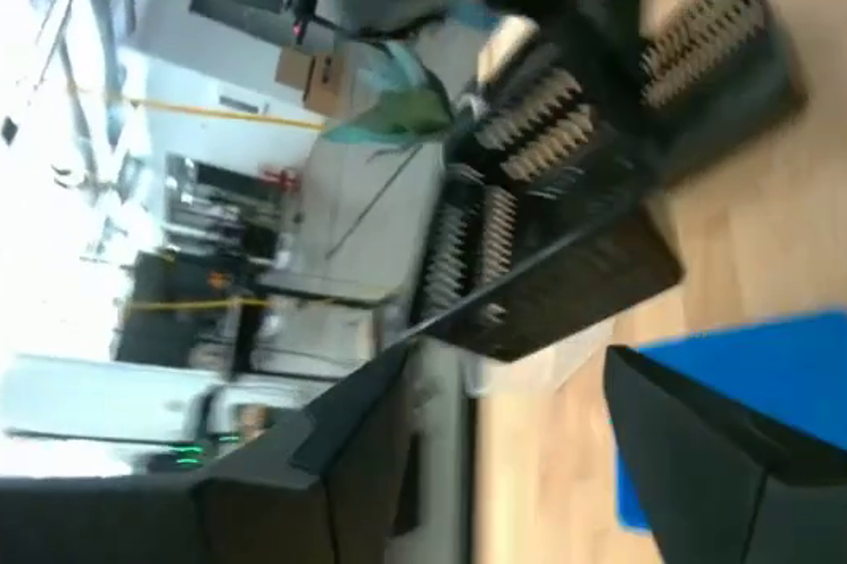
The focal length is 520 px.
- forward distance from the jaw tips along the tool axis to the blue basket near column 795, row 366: 0.157 m
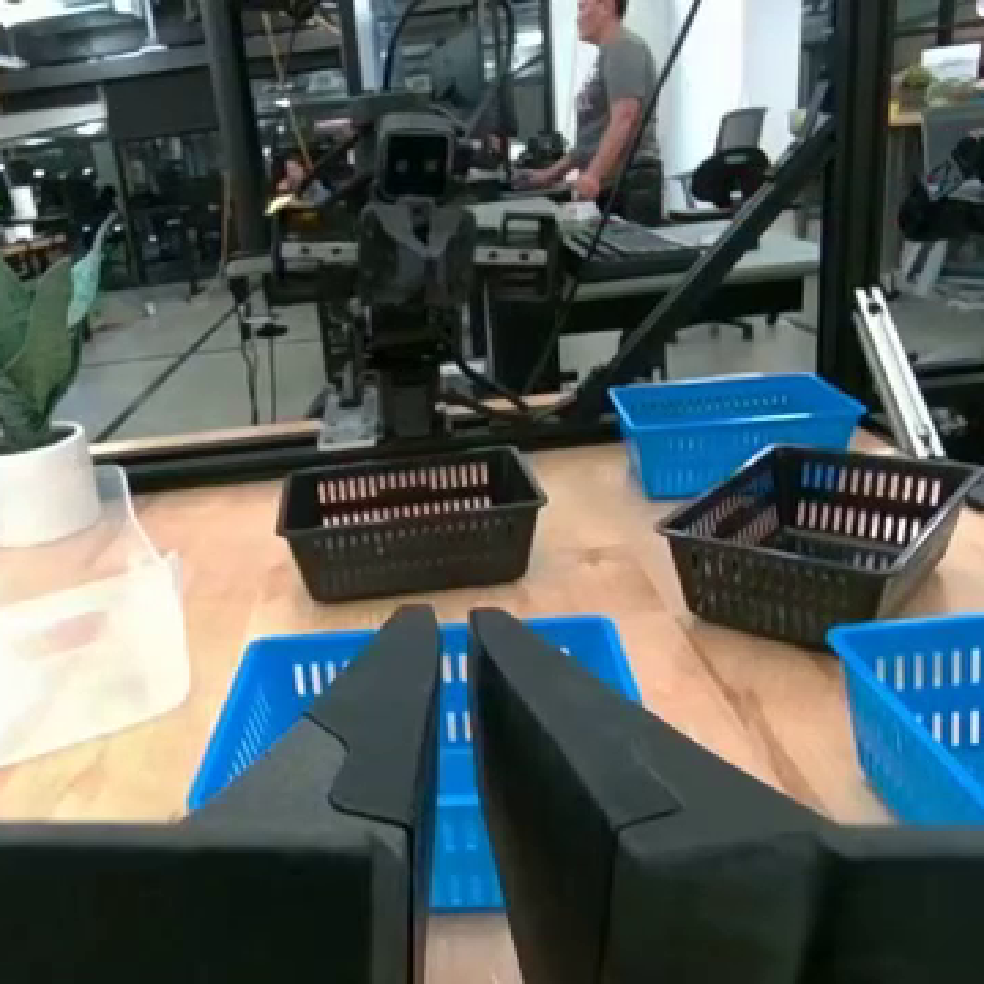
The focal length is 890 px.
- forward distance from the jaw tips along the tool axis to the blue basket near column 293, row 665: 0.237 m
